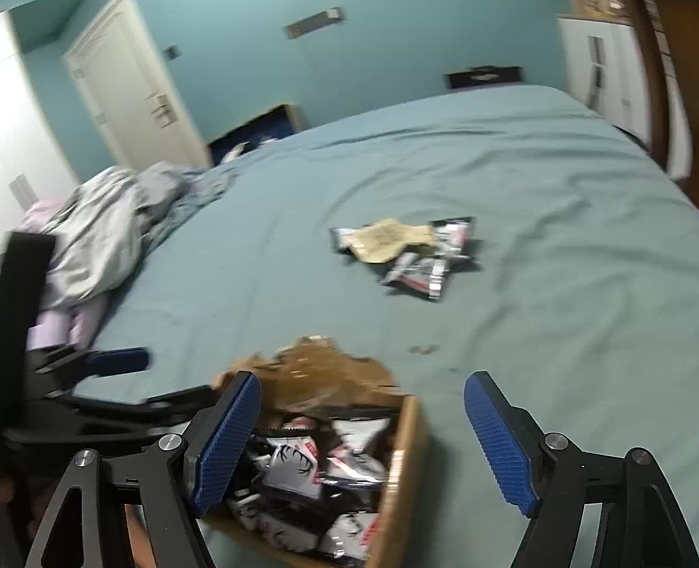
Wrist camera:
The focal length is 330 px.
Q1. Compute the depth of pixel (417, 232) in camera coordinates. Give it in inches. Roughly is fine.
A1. 16 inches

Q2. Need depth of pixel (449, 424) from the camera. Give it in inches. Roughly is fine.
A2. 9 inches

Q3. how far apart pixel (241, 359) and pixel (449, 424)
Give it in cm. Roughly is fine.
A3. 24 centimeters

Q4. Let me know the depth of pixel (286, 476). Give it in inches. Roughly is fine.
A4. 9 inches

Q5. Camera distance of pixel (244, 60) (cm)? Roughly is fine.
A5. 159 centimeters

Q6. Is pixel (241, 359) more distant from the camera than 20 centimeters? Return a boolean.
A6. true

